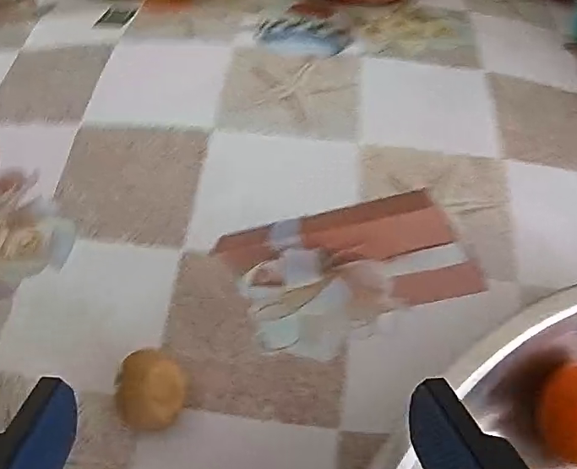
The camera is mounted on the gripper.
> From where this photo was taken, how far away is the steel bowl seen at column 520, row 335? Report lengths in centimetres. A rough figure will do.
14 centimetres
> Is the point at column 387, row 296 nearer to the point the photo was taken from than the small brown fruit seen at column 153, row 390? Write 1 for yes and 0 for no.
0
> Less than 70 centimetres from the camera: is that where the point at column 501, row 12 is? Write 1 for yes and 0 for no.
1
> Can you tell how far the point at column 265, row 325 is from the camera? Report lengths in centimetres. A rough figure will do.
18 centimetres
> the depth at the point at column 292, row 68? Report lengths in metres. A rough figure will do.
0.25 metres
